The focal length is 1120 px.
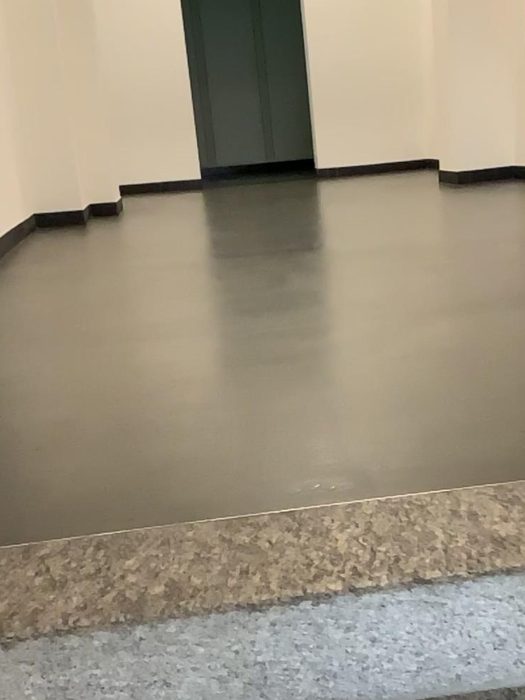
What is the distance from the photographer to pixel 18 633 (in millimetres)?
1330

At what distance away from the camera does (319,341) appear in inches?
112

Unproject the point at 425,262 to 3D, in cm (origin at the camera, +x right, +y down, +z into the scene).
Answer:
(59, -32, 405)

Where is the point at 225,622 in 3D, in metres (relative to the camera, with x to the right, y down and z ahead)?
(-0.05, 0.33, 1.34)

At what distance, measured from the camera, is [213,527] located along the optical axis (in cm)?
155

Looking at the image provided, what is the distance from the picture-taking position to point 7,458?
2.04m

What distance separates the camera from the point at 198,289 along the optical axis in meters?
3.92

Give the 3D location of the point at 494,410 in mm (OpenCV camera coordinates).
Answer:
(427, 112, 2033)

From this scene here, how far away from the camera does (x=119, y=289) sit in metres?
4.12

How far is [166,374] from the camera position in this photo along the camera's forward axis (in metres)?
2.63

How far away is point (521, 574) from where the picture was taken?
1.36m

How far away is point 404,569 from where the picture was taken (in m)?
1.38
